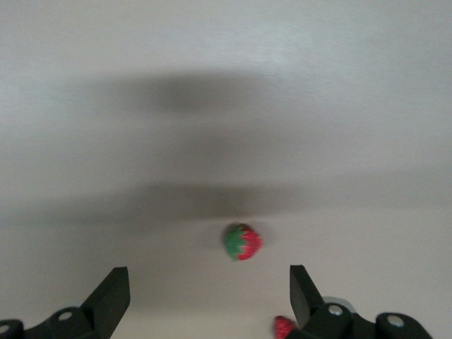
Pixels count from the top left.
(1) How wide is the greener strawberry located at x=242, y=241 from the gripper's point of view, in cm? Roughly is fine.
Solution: 4 centimetres or so.
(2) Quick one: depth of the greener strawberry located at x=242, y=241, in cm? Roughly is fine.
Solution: Looks like 25 centimetres.
